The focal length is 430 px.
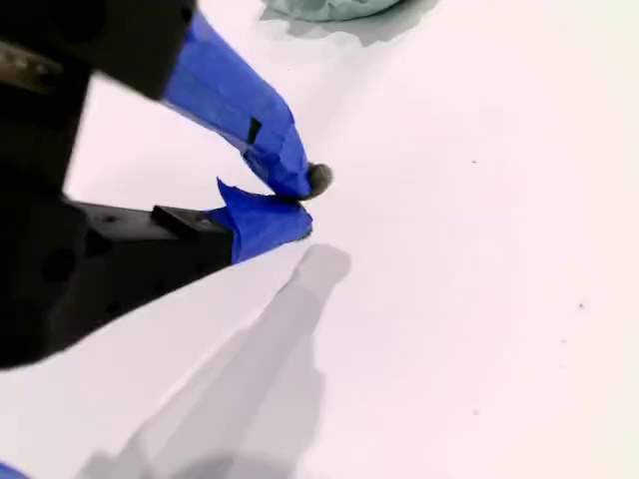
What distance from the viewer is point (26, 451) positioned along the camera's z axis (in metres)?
0.146

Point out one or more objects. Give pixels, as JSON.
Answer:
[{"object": "tshirt", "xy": [328, 9]}]
